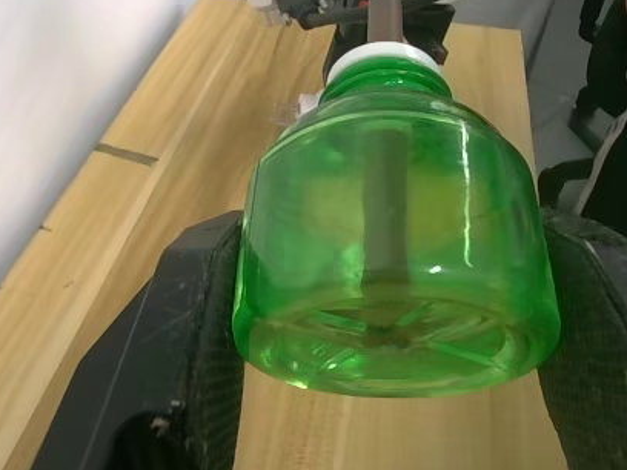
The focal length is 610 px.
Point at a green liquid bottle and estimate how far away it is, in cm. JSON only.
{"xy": [397, 277], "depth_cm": 6.8}
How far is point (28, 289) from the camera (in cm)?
31.6
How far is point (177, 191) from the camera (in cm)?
37.2
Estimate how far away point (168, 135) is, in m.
0.411
